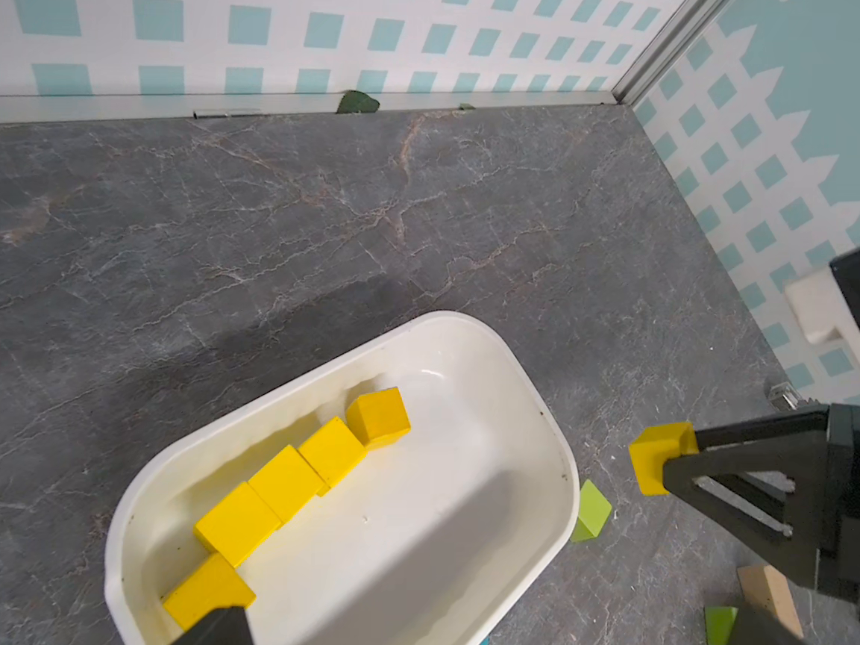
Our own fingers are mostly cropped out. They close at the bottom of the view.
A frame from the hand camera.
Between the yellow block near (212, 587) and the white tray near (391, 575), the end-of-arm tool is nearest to the yellow block.
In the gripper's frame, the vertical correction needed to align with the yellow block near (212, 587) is 11.6 cm down.
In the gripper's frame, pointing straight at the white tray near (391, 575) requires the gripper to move down.
